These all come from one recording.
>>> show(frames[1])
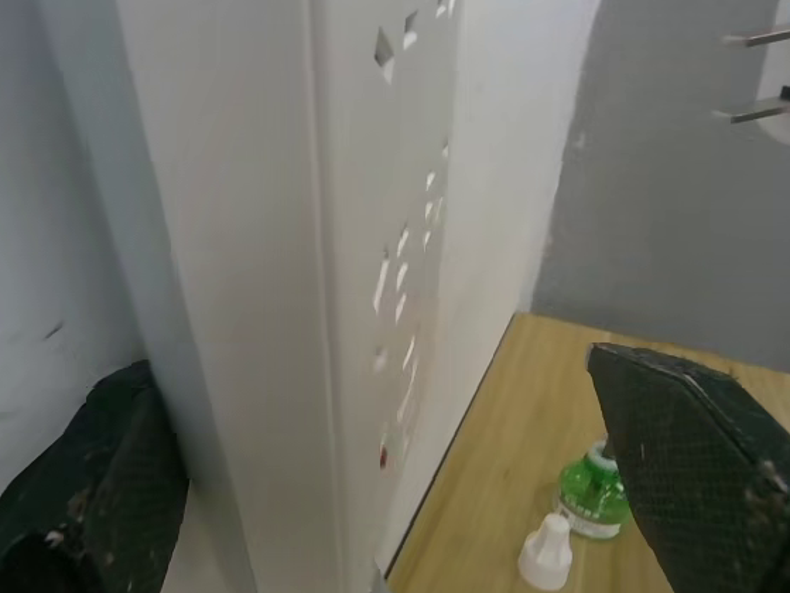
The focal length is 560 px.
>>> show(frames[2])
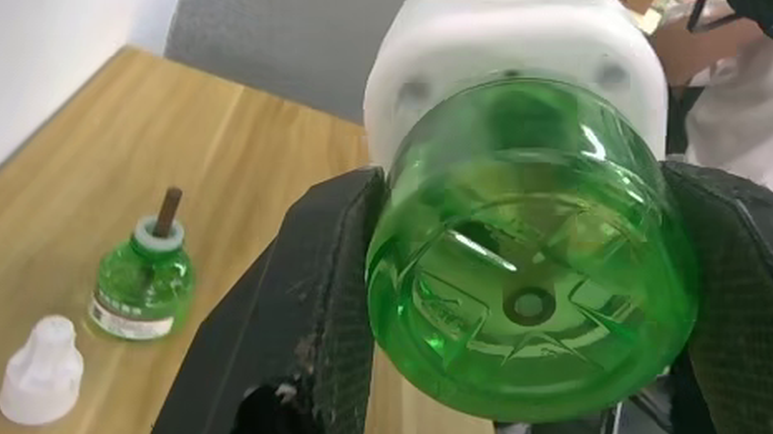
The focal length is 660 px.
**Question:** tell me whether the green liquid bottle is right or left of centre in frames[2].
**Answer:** Right.

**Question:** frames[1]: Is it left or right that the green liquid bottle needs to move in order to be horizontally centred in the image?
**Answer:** Left.

